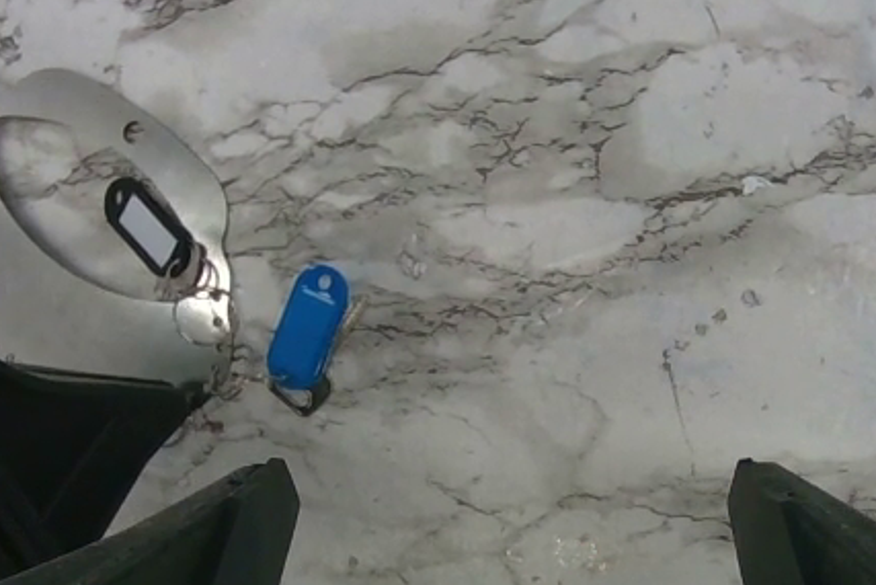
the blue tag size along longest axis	4.9 centimeters.
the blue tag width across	2.3 centimeters.
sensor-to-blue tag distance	30.0 centimeters.
